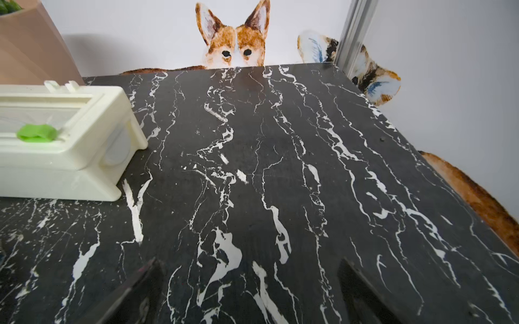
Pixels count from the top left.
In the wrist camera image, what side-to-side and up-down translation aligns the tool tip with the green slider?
Just 15.5 cm left and 4.4 cm up.
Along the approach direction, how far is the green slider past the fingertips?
Approx. 6.5 cm.
